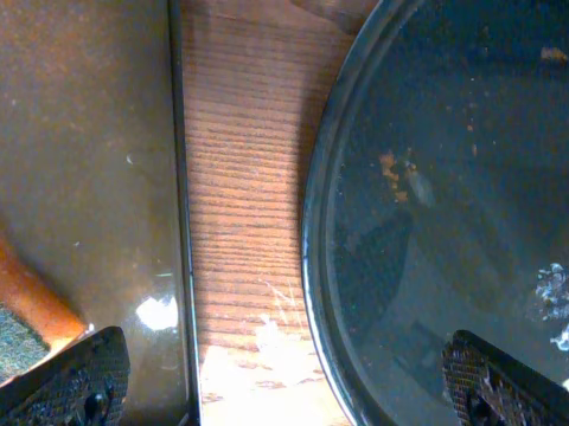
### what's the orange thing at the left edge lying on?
it's on the dark, straight-edged tray on the left.

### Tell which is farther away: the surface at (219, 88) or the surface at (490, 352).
the surface at (219, 88)

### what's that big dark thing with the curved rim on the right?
it looks like a round, dark tray or plate with some stains on it.

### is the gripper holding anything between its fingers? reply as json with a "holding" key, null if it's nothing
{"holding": null}

